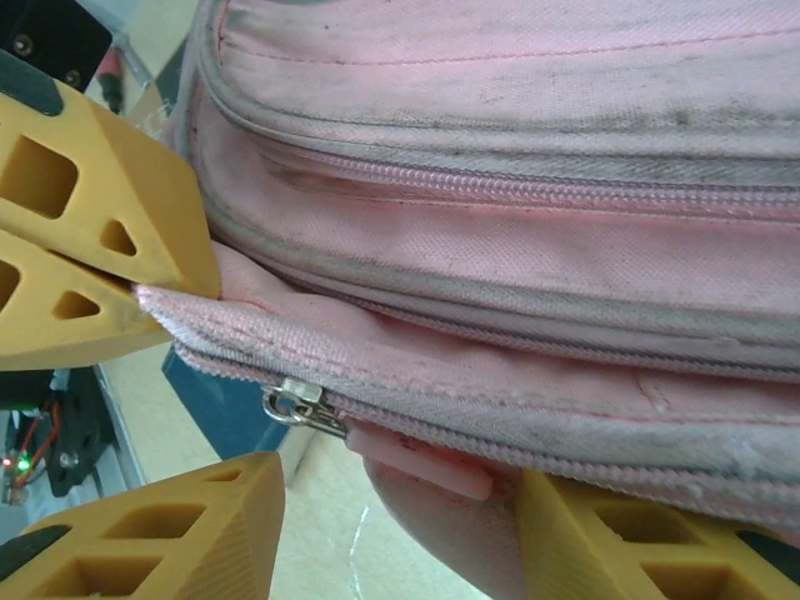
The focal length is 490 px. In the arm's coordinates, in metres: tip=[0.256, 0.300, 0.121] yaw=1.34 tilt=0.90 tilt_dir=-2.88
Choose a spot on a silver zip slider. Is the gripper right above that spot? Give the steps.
Silver zip slider: pixel (300, 408)
Where the gripper would land: (400, 474)
Offset right in the picture ≈ -0.008 m
Offset up in the picture ≈ 0.012 m
Picture right, in the arm's axes = (cos(yaw), sin(yaw)) = (cos(1.34), sin(1.34)) = (0.229, 0.973)
Picture up, in the arm's axes = (-sin(yaw), cos(yaw)) = (-0.973, 0.229)
Move = offset right × picture right + offset up × picture up = -0.008 × (0.229, 0.973) + 0.012 × (-0.973, 0.229) = (-0.014, -0.005) m
Target = tip + move = (0.256, 0.300) + (-0.014, -0.005) = (0.242, 0.295) m
Distance to move = √((-0.014)² + (-0.005)²) = 0.015 m
Lined up (within 0.02 m)? 0.015 < 0.02, so yes
